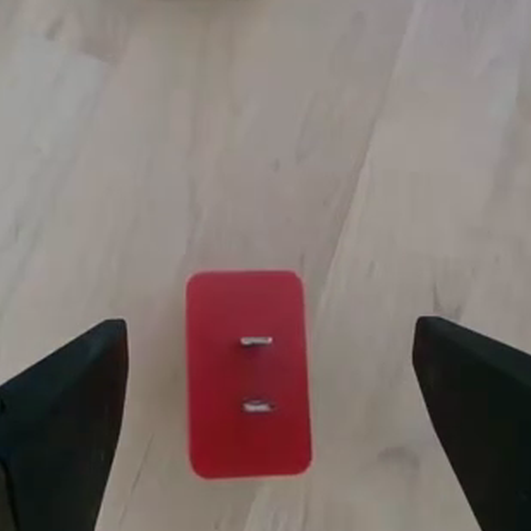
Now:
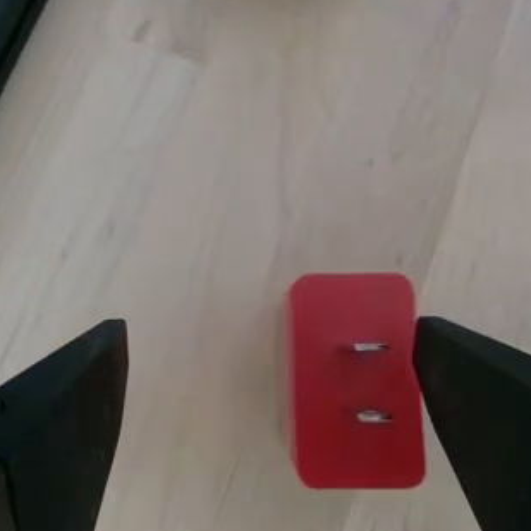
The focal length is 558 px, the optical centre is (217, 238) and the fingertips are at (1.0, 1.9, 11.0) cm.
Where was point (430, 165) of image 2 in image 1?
[332, 168]
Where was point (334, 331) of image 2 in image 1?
[227, 326]
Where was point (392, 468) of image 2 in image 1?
[277, 456]
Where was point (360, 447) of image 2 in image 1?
[247, 437]
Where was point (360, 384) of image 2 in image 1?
[251, 376]
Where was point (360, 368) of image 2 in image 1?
[251, 361]
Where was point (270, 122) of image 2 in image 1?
[180, 124]
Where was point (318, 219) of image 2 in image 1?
[227, 219]
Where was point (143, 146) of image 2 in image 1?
[53, 145]
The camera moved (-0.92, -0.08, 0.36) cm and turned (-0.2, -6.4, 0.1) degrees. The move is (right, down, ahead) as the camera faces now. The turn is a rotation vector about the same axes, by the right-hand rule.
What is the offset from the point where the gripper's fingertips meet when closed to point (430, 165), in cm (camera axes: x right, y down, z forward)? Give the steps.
In image 1: (332, 168)
Lens distortion: small
With the camera's turn undone = (332, 168) rotated by (0.2, 6.4, -0.1) degrees = (399, 164)
Shift in x = 399 - 430 = -31 px
Pixels from centre = 399 - 217 = 182 px
Depth = (focal length * move right - pixels from centre * move ahead) / shift = (558 * (-0.92) - 182 * 0.36) / (-31) = (-513.36 - 65.52) / (-31) = -578.88 / (-31) = 18.7 cm
Right of the camera = (x - centre x) * depth / focal length = (430 - 217) * 18.7 / 558 = 7.1 cm
Down from the camera = (y - centre y) * depth / focal length = (165 - 238) * 18.7 / 558 = -2.4 cm
Offset = (right, down, depth) - fingertips = (7.1, -2.4, 18.7) - (1.0, 1.9, 11.0) = (6.1, -4.3, 7.7) cm
Is that point where the fingertips would close? no
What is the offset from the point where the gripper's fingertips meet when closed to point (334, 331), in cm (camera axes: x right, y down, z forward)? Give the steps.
In image 1: (227, 326)
Lens distortion: small
With the camera's turn undone = (227, 326) rotated by (0.2, 6.4, -0.1) degrees = (290, 325)
Shift in x = 290 - 334 = -44 px
Pixels from centre = 290 - 217 = 73 px
Depth = (focal length * move right - pixels from centre * move ahead) / shift = (558 * (-0.92) - 73 * 0.36) / (-44) = (-513.36 - 26.28) / (-44) = -539.64 / (-44) = 12.3 cm
Right of the camera = (x - centre x) * depth / focal length = (334 - 217) * 12.3 / 558 = 2.6 cm
Down from the camera = (y - centre y) * depth / focal length = (331 - 238) * 12.3 / 558 = 2.1 cm
Offset = (right, down, depth) - fingertips = (2.6, 2.1, 12.3) - (1.0, 1.9, 11.0) = (1.6, 0.2, 1.3) cm
Is that point where the fingertips would close? maybe
